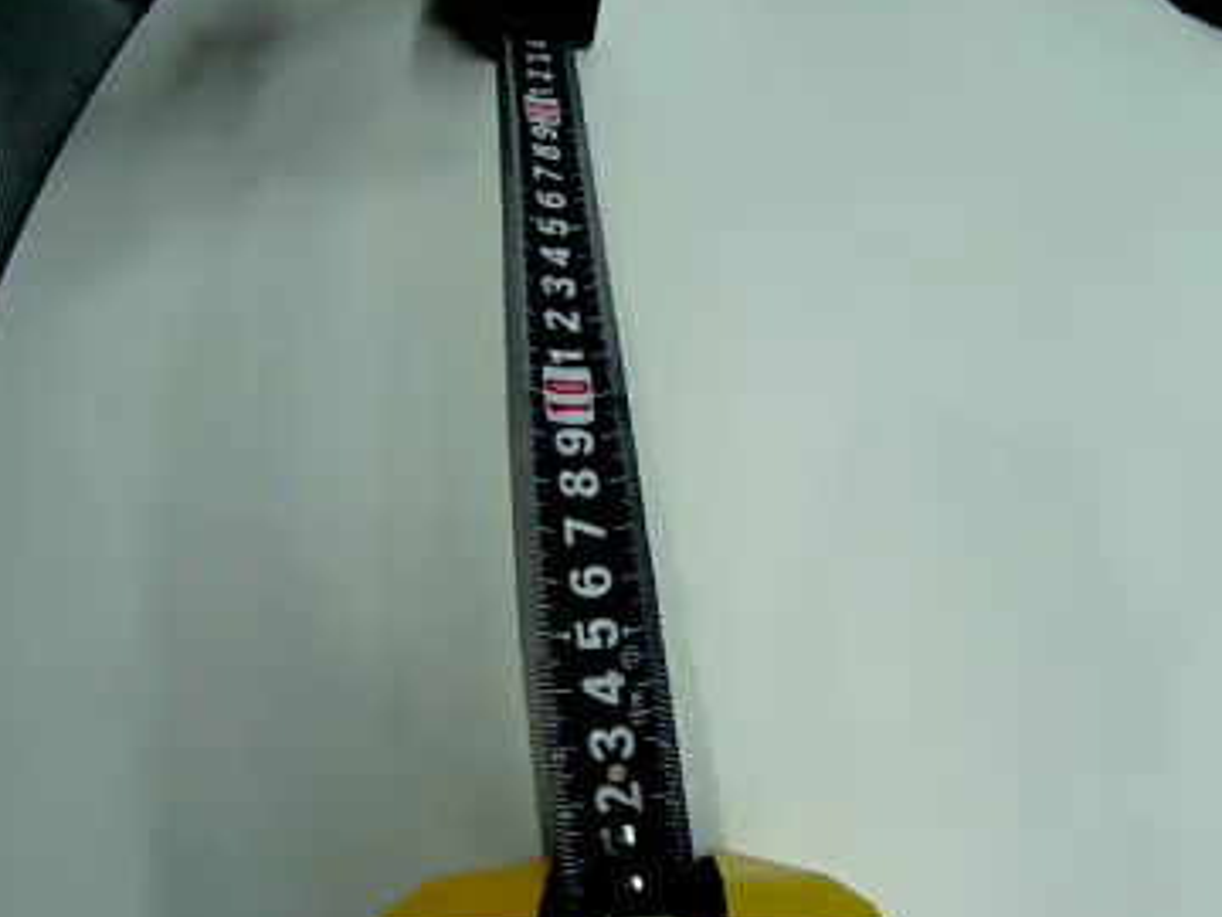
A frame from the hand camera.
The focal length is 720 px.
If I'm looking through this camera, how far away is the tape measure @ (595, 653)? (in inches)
4.9 inches, roughly.
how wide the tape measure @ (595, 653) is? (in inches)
About 0.9 inches, judging by the image.
